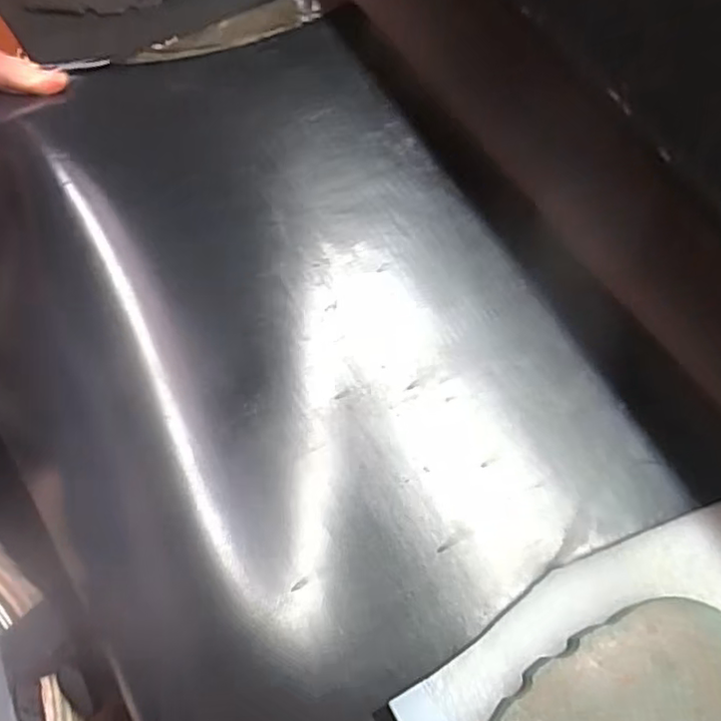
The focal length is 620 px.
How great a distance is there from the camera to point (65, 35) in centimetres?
55.8

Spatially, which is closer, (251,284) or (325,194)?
(251,284)

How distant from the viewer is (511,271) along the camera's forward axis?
441 mm

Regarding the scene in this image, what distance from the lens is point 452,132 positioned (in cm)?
48.0

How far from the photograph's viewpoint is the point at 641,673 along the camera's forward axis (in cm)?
32.4

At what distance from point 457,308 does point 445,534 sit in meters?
0.152

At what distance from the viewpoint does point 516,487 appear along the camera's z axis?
38.2 centimetres

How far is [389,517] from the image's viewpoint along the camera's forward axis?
368 millimetres

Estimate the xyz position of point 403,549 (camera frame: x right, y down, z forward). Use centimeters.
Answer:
(2.4, 11.1, 36.0)

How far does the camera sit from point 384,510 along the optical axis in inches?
14.52

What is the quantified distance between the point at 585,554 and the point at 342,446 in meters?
0.155

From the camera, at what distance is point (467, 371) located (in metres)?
0.409

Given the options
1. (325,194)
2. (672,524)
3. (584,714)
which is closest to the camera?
(584,714)

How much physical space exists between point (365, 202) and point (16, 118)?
0.781 feet

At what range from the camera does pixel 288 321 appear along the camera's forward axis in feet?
1.343

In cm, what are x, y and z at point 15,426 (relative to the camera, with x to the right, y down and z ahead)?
(-24.3, 4.6, 41.4)

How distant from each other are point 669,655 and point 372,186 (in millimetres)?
347

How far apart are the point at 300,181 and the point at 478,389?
199 mm

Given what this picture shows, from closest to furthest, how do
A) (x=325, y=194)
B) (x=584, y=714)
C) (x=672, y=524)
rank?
(x=584, y=714) < (x=672, y=524) < (x=325, y=194)

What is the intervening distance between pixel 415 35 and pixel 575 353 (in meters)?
0.281

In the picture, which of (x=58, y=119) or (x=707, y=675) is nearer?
(x=707, y=675)

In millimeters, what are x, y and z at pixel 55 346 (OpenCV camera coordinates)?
(-202, -9, 393)

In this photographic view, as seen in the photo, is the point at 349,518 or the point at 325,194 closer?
the point at 349,518
